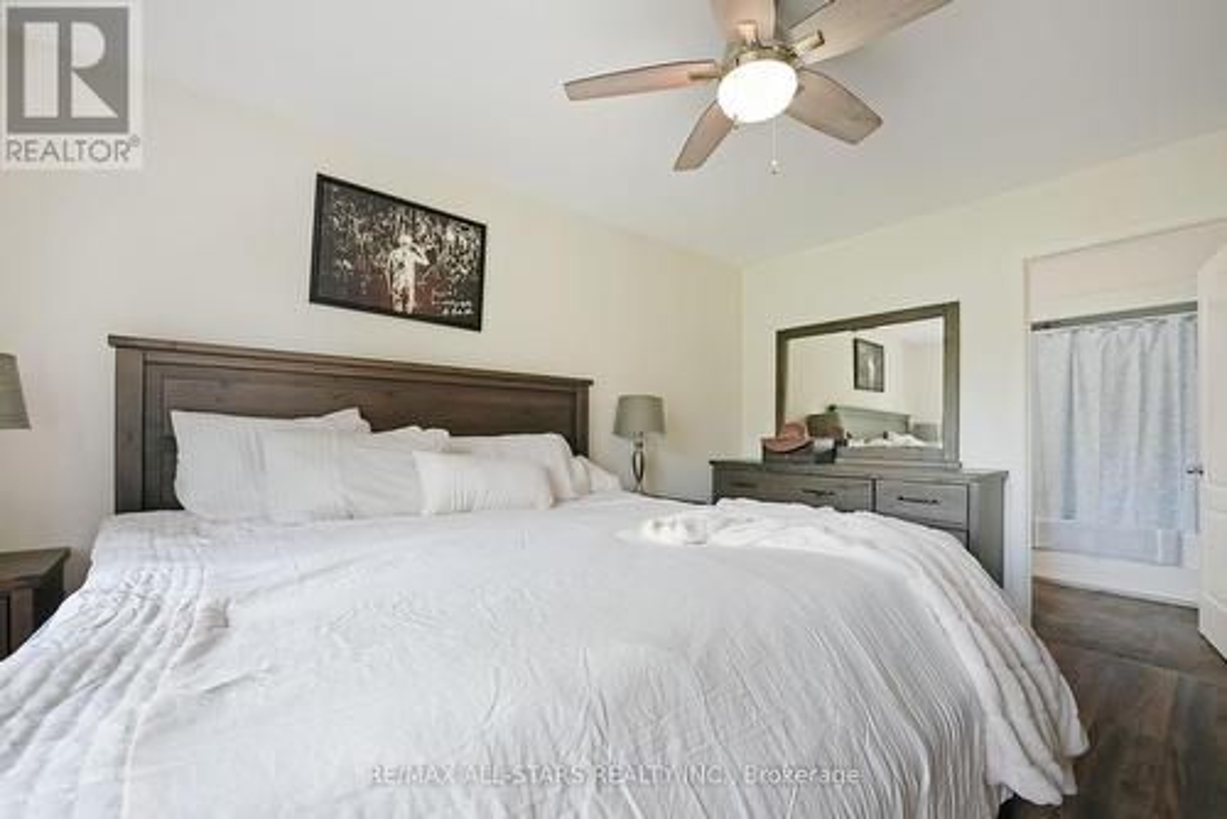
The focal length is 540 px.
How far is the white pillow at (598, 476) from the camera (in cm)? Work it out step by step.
Edges: (572, 480), (619, 481)
Real span ≈ 24.6 cm
Span in the image = √((619 − 572)² + (481 − 480)²) = 47 px
Depth = focal length × real span / span in the image = 540 × 24.6 / 47 = 282.6 cm
